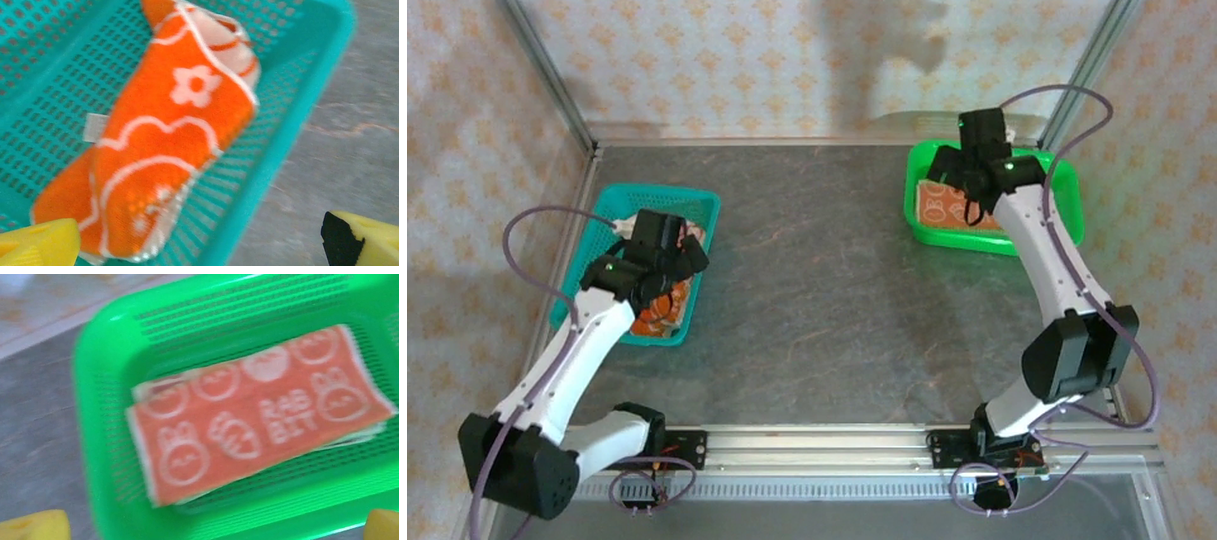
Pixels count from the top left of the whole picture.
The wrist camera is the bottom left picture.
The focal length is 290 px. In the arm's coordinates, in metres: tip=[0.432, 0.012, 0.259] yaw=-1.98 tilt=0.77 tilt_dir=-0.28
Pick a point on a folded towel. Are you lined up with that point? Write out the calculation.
Folded towel: pixel (262, 420)
Where the gripper would land, going straight down: (243, 511)
Error right in the image: about 0.023 m
Error up in the image: about 0.091 m
Image right, in the arm's axes = (cos(yaw), sin(yaw)) = (cos(-1.98), sin(-1.98)) = (-0.398, -0.917)
Image up, in the arm's axes = (-sin(yaw), cos(yaw)) = (0.917, -0.398)
Move = error right * image right + error up * image up = 0.023 * (-0.398, -0.917) + 0.091 * (0.917, -0.398) = (0.074, -0.057) m
New position = tip + move = (0.432, 0.012) + (0.074, -0.057) = (0.506, -0.045) m
Distance to move = sqrt(0.074^2 + (-0.057)^2) = 0.093 m
Lined up (within 0.02 m)? 0.093 >= 0.02, so no
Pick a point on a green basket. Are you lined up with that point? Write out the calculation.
Green basket: pixel (101, 461)
Where the gripper would land, going straight down: (243, 511)
Error right in the image: about -0.120 m
Error up in the image: about 0.041 m
Image right, in the arm's axes = (cos(yaw), sin(yaw)) = (cos(-1.98), sin(-1.98)) = (-0.398, -0.917)
Image up, in the arm's axes = (-sin(yaw), cos(yaw)) = (0.917, -0.398)
Move = error right * image right + error up * image up = -0.120 * (-0.398, -0.917) + 0.041 * (0.917, -0.398) = (0.085, 0.094) m
New position = tip + move = (0.432, 0.012) + (0.085, 0.094) = (0.517, 0.106) m
Distance to move = sqrt(0.085^2 + 0.094^2) = 0.127 m
Lined up (within 0.02 m)? 0.127 >= 0.02, so no
